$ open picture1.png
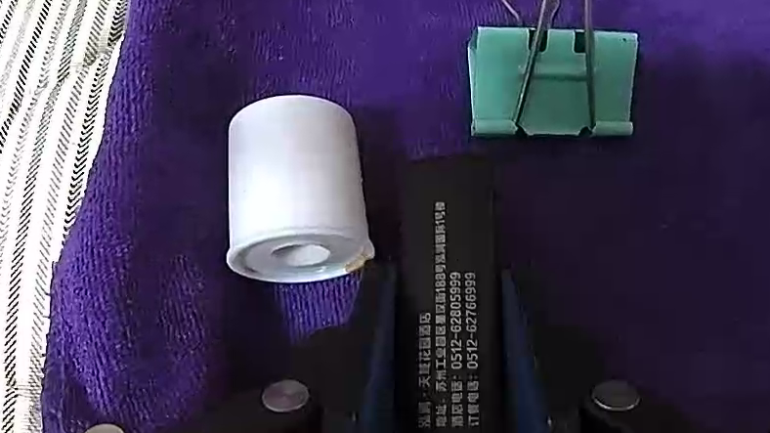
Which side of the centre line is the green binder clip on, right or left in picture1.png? right
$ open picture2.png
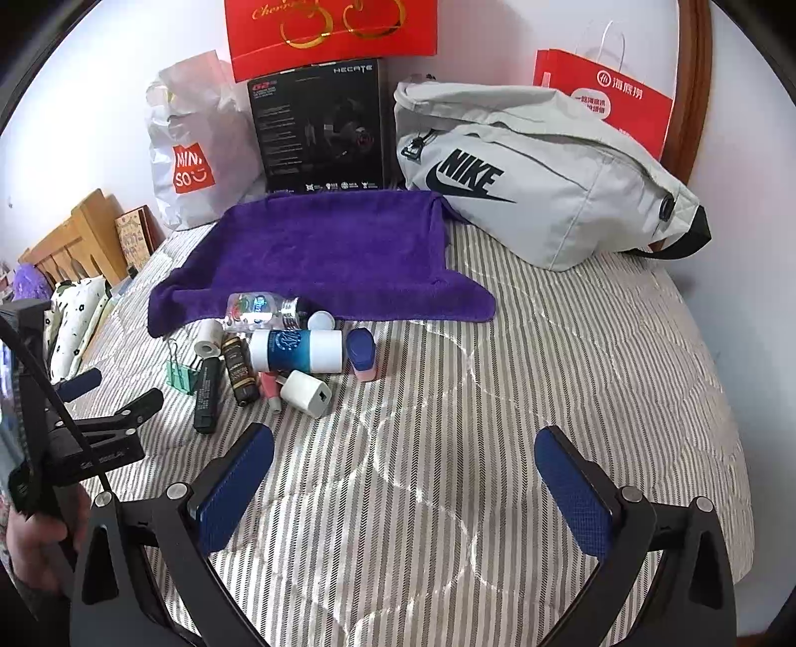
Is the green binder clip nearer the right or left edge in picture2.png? left
